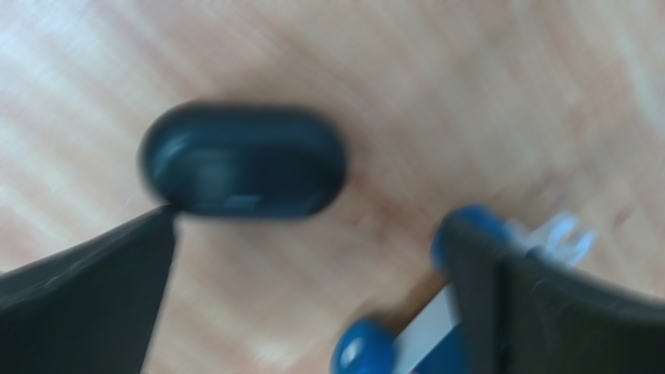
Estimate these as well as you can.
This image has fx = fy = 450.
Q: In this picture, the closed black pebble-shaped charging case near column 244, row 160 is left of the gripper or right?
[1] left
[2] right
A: [1] left
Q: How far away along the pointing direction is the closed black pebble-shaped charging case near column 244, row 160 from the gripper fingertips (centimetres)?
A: 1.0 centimeters
